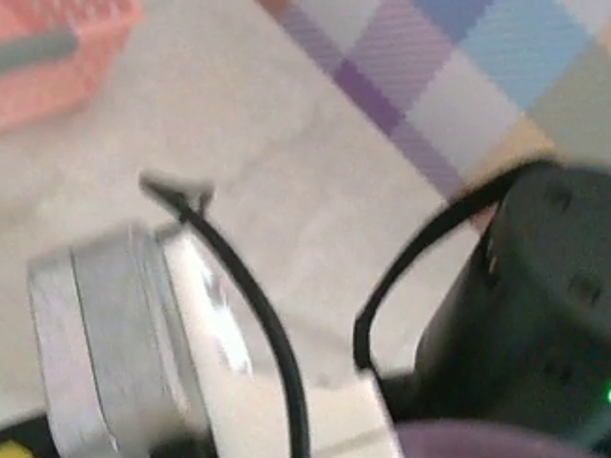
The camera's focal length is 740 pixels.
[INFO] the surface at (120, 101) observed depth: 54.2 cm
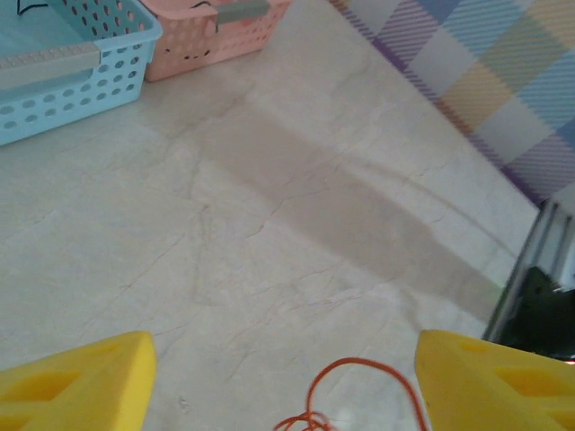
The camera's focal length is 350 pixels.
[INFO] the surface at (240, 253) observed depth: 30.7 cm
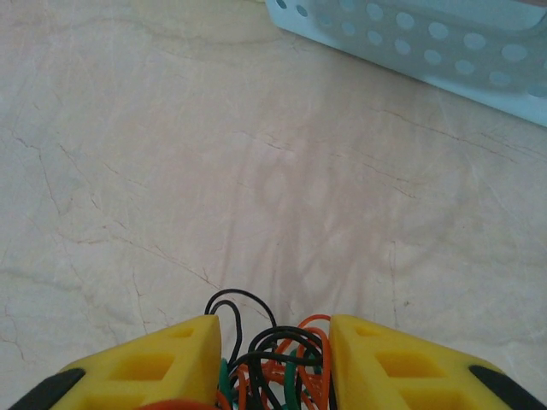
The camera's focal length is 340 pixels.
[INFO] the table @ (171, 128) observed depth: 20.9 cm
